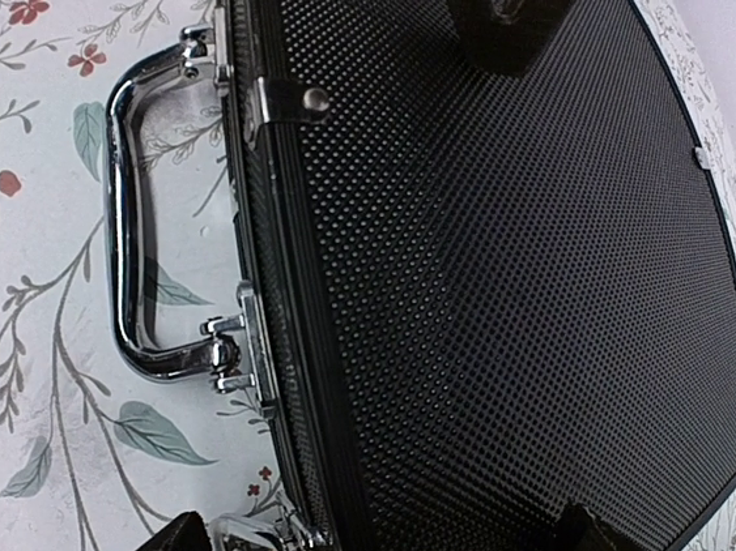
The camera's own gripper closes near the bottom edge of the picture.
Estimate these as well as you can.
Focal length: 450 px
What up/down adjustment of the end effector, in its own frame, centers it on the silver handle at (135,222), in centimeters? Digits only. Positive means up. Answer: 6.1
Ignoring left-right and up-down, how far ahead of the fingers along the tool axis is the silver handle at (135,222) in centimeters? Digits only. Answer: 5.4
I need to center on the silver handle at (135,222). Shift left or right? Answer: left
